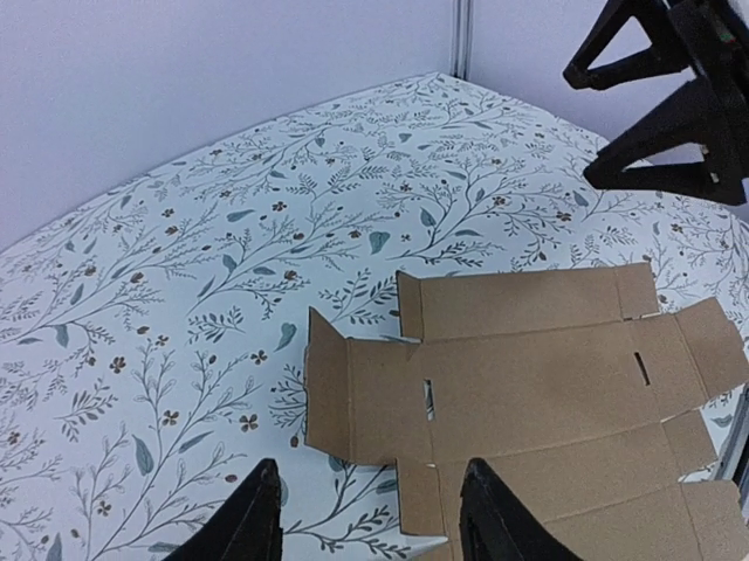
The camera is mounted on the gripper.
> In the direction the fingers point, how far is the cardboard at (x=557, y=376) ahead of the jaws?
150 mm.
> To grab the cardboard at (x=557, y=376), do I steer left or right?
Right.
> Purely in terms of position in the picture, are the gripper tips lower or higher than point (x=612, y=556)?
Higher.
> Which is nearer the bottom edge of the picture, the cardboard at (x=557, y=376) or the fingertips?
The fingertips.
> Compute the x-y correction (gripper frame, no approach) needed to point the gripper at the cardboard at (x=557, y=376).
Right by 138 mm, then down by 95 mm.
